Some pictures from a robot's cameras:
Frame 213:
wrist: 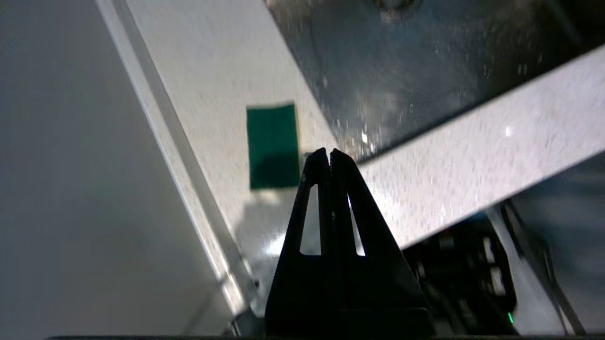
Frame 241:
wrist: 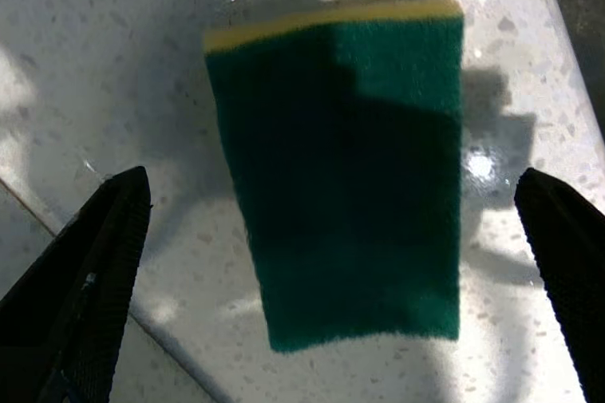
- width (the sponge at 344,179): 57 mm.
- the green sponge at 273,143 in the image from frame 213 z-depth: 328 mm.
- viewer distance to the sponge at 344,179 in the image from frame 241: 130 mm.
